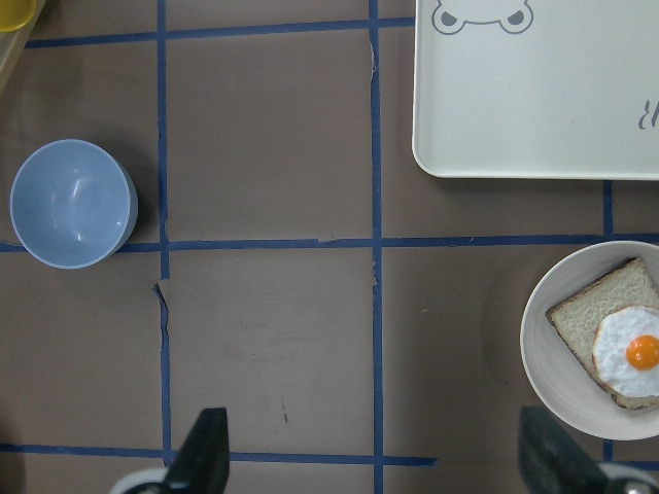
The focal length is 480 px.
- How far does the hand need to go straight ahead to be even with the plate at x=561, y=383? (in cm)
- Roughly 33.1 cm.
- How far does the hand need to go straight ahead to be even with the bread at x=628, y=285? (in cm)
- Roughly 32.2 cm.
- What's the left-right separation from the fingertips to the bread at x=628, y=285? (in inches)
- 11.2 in to the right, approximately.
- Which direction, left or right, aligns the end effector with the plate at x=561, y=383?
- Right, that's it.
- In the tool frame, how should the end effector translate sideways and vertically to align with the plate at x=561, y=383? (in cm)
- You'd move 22.6 cm to the right and 12.2 cm down.
